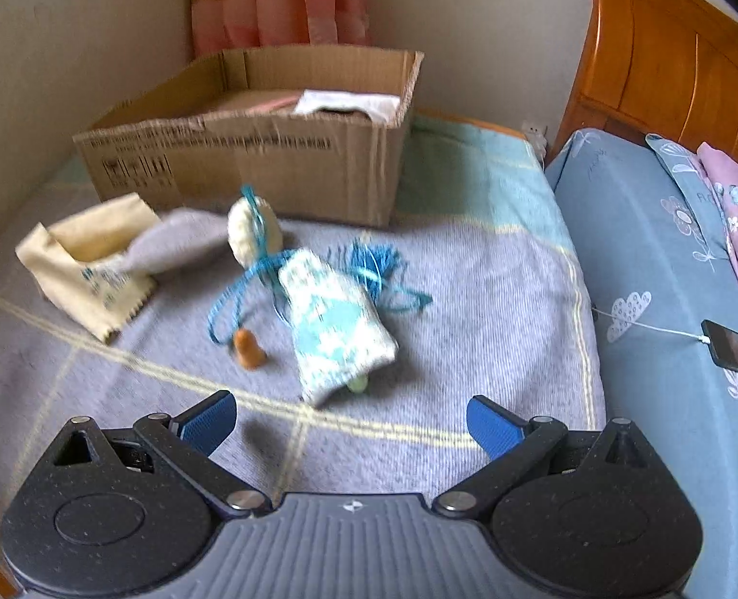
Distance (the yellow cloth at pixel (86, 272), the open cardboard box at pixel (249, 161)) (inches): 4.8
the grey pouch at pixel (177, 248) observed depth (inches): 7.0
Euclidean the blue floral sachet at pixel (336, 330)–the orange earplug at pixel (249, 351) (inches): 1.7
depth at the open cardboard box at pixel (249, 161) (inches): 7.9
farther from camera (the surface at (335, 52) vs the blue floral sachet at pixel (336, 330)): surface at (335, 52)
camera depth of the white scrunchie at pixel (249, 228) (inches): 7.3
